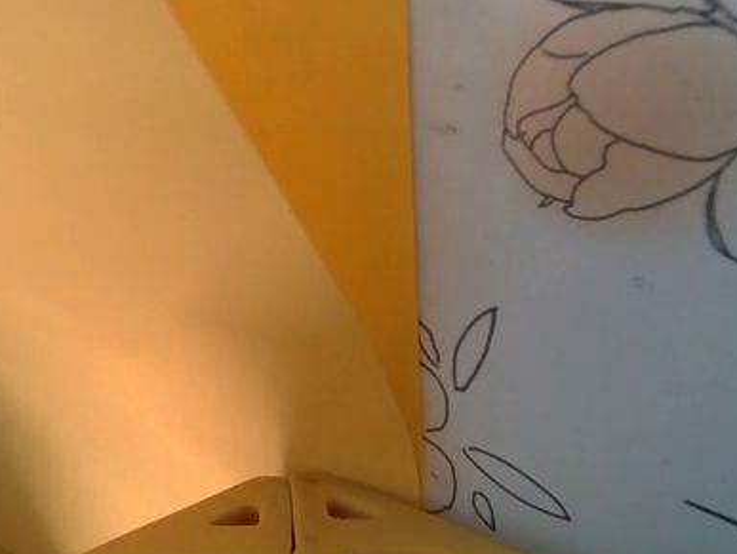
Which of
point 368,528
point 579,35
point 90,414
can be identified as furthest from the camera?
point 90,414

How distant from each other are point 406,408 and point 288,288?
1.7 centimetres

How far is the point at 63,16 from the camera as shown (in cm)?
7.9

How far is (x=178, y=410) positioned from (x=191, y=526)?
2.4 cm

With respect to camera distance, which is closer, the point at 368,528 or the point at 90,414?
the point at 368,528

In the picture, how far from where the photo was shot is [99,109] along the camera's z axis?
8.2cm

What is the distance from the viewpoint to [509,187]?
64 mm

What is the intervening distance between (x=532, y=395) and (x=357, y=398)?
0.063ft

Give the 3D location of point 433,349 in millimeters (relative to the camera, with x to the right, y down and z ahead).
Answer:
(6, 7, 75)

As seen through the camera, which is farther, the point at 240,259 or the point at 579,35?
the point at 240,259

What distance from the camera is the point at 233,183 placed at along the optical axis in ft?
0.252

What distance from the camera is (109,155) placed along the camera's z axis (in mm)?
84

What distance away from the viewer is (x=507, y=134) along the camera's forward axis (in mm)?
62

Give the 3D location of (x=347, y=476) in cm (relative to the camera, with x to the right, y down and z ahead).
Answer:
(-0.3, 2.3, 8.8)

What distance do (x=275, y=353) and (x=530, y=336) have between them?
0.096 ft

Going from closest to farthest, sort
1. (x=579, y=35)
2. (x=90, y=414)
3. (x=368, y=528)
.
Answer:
(x=579, y=35) → (x=368, y=528) → (x=90, y=414)

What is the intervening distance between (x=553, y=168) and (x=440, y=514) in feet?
0.134

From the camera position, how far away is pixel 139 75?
0.077 meters

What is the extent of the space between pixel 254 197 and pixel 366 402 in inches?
0.98

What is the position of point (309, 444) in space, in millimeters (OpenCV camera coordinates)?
(-7, 19, 88)

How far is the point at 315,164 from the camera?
71 mm

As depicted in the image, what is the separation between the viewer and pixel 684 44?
5.4 cm

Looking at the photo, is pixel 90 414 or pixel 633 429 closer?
pixel 633 429
